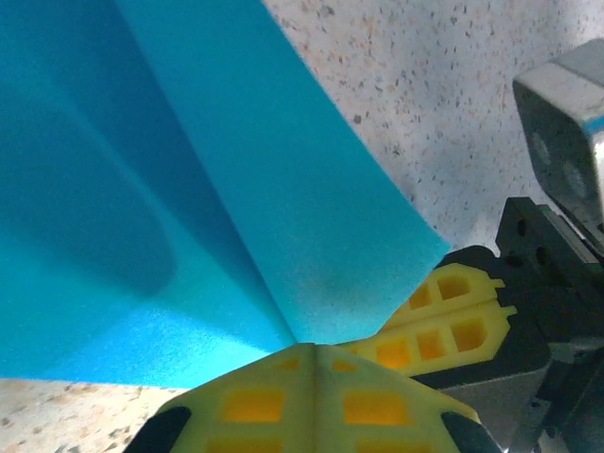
Query: Checking: how far is the point at (555, 409) from my camera right now?
Result: 12.4 cm
Query: What's the camera's distance to the point at (72, 384)?
Result: 10.0 cm
Query: Estimate the true distance between the point at (144, 293) and the point at (453, 306).
Result: 9.2 cm
Query: the point at (485, 13) or the point at (144, 293) nearer to camera
Result: the point at (144, 293)
Query: Report the depth value at the point at (224, 314).
Result: 12.0 cm
